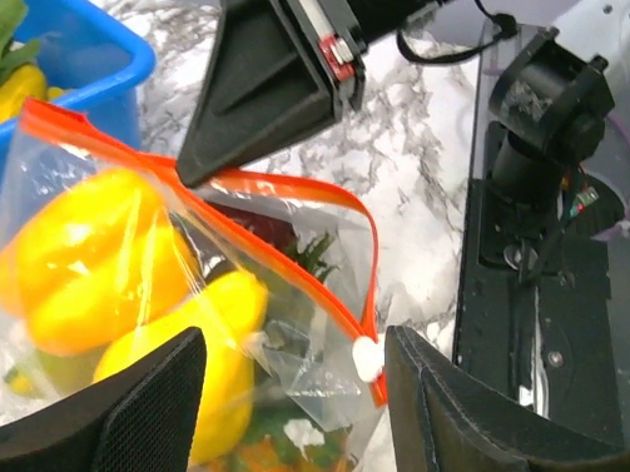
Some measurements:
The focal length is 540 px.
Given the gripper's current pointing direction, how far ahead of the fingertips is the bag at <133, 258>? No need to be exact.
The forward distance from the fingertips along the tool axis to the bag at <133, 258> is 7 cm.

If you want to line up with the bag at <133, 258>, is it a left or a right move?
Horizontally, the bag at <133, 258> is offset from the gripper to the left.

